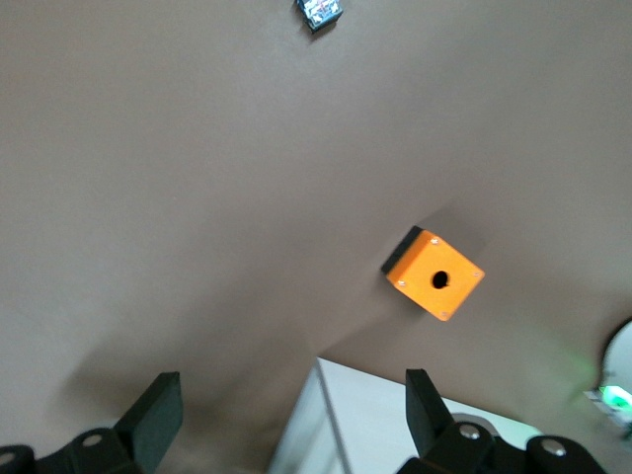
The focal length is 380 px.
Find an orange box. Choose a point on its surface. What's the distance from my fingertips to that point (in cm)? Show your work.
Where the fingertips would meet: pixel (293, 377), depth ≈ 16.4 cm
Orange box: pixel (427, 269), depth ≈ 42.1 cm
Forward = object depth - fingertip depth = 42.1 - 16.4 = 25.7 cm
Right of the fingertips ≈ 13.1 cm
Down from the fingertips ≈ -2.6 cm
Straight-line distance = √(forward² + right² + down²) = √(25.7² + 13.1² + (-2.6)²) = 29.0 cm
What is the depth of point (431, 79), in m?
0.43
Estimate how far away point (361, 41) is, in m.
0.41
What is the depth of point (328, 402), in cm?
40.9
